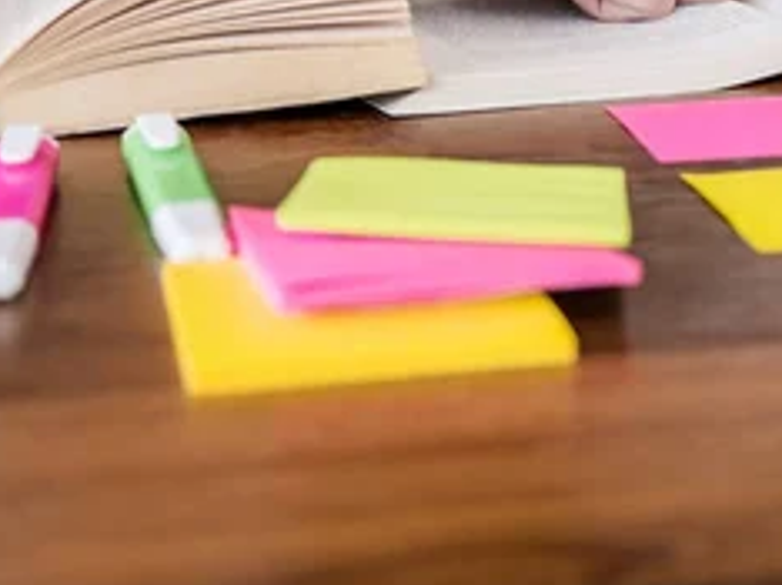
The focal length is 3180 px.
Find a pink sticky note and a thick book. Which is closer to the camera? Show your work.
Pink sticky note: at (409, 269), depth ≈ 63.0 cm
Thick book: at (730, 35), depth ≈ 83.5 cm
Compare the depths: 63.0 < 83.5
Closer: pink sticky note
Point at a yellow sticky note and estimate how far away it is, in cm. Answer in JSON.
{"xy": [345, 339], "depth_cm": 61.7}
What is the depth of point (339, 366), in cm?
60.9
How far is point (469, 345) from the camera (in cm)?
61.8
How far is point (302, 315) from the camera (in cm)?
62.7
